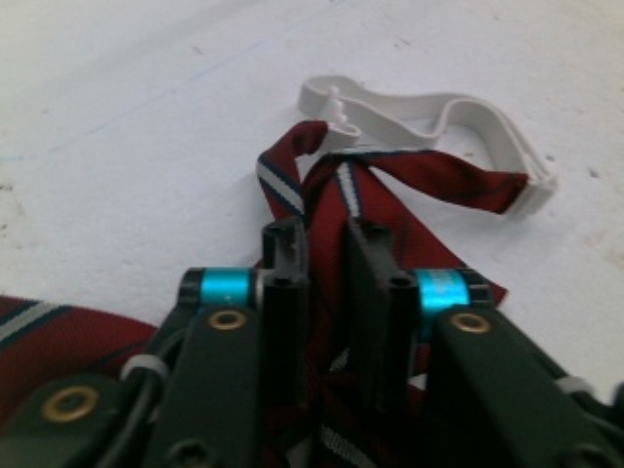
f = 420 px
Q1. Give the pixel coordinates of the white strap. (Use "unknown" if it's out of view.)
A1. (422, 108)

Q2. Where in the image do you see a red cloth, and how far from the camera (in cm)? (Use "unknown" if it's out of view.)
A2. (443, 180), 11.0 centimetres

